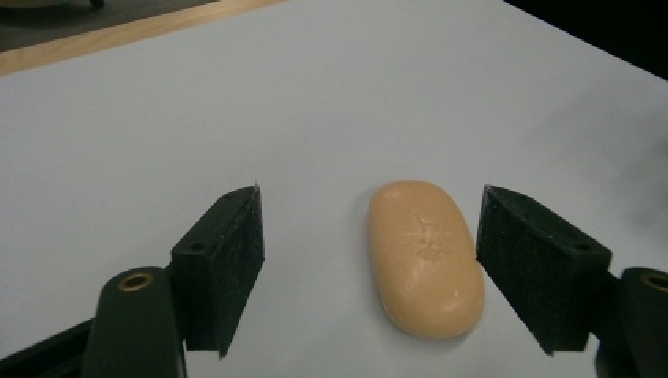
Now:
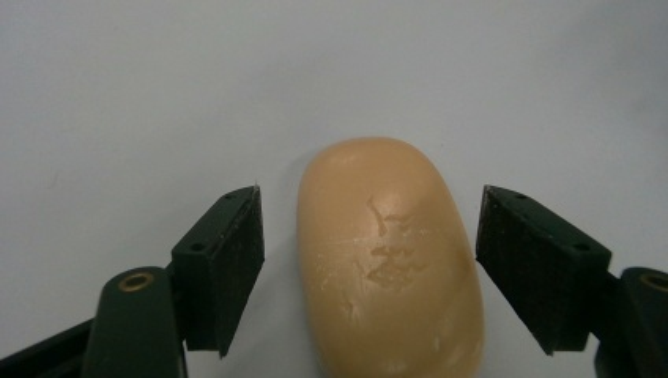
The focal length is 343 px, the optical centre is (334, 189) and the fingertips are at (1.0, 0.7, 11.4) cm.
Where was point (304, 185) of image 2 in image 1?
[373, 204]
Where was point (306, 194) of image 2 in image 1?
[375, 208]
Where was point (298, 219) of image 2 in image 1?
[368, 223]
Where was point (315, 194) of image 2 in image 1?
[382, 208]
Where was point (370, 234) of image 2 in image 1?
[417, 231]
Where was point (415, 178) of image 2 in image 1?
[441, 203]
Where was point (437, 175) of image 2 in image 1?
[454, 203]
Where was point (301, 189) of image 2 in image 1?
[371, 207]
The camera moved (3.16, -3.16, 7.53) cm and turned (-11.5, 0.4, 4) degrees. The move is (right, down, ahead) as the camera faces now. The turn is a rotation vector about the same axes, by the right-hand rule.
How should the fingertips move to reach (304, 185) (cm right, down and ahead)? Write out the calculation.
Same point in image 1: (373, 204)
Lens distortion: small
Without the rotation = (373, 204) rotated by (11.5, -0.4, -4) degrees = (370, 132)
Parallax in x = 370 - 304 = 66 px
Pixels from centre = 370 - 334 = 36 px
Depth = (focal length · move right - pixels from centre · move ahead) / parallax = (343 · 3.16 - 36 · 7.53) / 66 = (1083.88 - 271.08) / 66 = 812.8 / 66 = 12.3 cm
Right of the camera = (x - centre x) · depth / focal length = (304 - 334) · 12.3 / 343 = -1.1 cm
Down from the camera = (y - centre y) · depth / focal length = (185 - 189) · 12.3 / 343 = -0.1 cm
Offset = (right, down, depth) - fingertips = (-1.1, -0.1, 12.3) - (1.0, 0.7, 11.4) = (-2.1, -0.8, 0.9) cm
If I closed now, would that point be between the fingertips? maybe
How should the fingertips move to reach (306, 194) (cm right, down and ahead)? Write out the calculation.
Same point in image 1: (375, 208)
Lens distortion: small
Without the rotation = (375, 208) rotated by (11.5, -0.4, -4) degrees = (372, 136)
Parallax in x = 372 - 306 = 66 px
Pixels from centre = 372 - 334 = 38 px
Depth = (focal length · move right - pixels from centre · move ahead) / parallax = (343 · 3.16 - 38 · 7.53) / 66 = (1083.88 - 286.14) / 66 = 797.74 / 66 = 12.1 cm
Right of the camera = (x - centre x) · depth / focal length = (306 - 334) · 12.1 / 343 = -1.0 cm
Down from the camera = (y - centre y) · depth / focal length = (194 - 189) · 12.1 / 343 = 0.2 cm
Offset = (right, down, depth) - fingertips = (-1.0, 0.2, 12.1) - (1.0, 0.7, 11.4) = (-2.0, -0.5, 0.7) cm
If I closed now, would that point be between the fingertips? maybe
